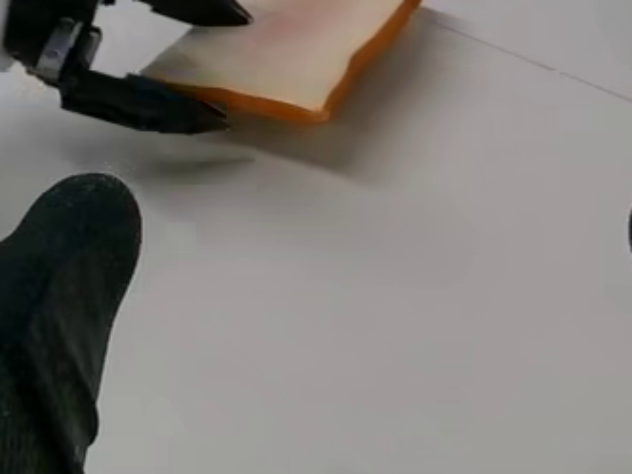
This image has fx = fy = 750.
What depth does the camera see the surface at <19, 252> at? 7.8 cm
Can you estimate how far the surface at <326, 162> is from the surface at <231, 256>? 6.7 cm
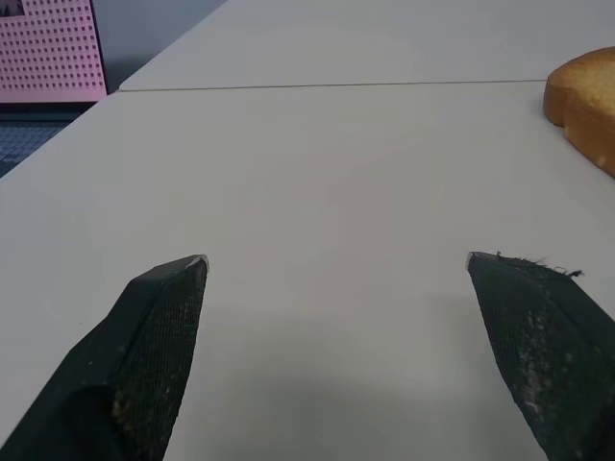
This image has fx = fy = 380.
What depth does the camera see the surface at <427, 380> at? 10.0 cm
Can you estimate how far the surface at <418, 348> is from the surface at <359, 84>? 19.8 cm
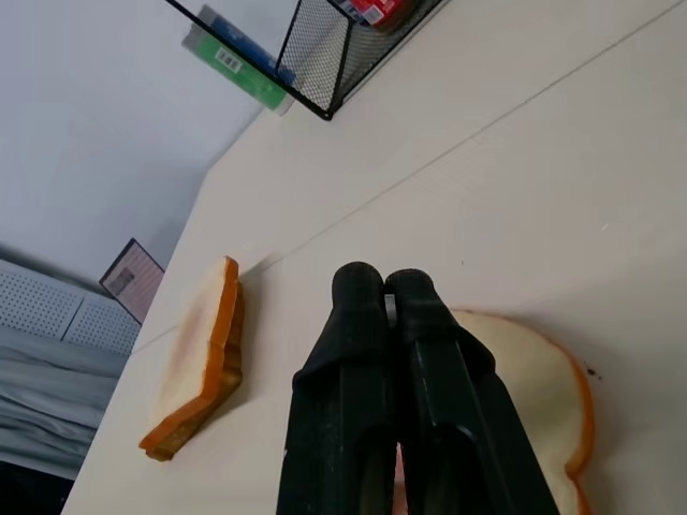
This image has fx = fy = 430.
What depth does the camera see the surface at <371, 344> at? 6.5 cm
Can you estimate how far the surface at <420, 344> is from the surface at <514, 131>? 15.4 cm
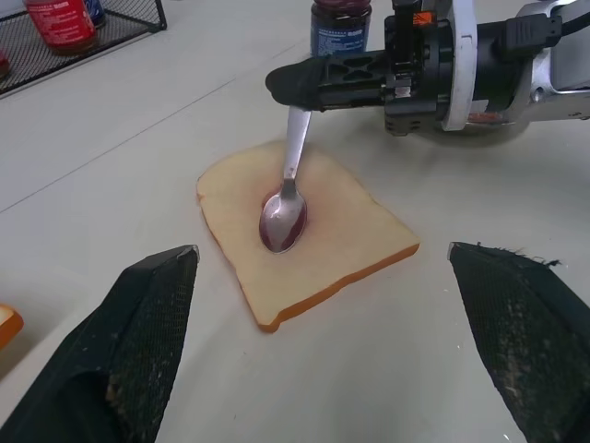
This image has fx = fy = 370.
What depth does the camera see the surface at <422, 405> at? 16.1 cm
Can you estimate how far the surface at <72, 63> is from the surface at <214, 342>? 37.0 cm
